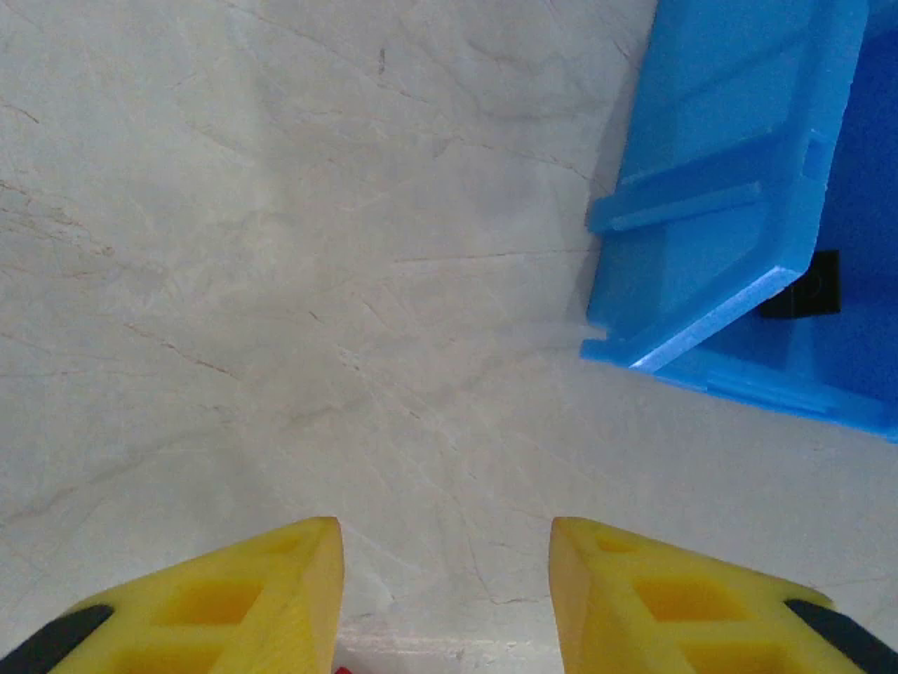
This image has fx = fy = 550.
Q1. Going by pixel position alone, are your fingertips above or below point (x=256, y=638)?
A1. The fingertips appear above point (x=256, y=638) in the photo.

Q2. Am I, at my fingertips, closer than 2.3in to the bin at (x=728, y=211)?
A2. No.

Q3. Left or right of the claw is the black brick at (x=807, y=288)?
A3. Looks like right.

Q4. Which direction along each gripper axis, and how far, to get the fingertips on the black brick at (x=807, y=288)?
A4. You'd move 7.1in right, 0.9in down and 7.2in forward.

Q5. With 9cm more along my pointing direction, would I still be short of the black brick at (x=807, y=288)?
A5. Yes.

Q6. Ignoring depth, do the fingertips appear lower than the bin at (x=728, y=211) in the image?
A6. Yes.

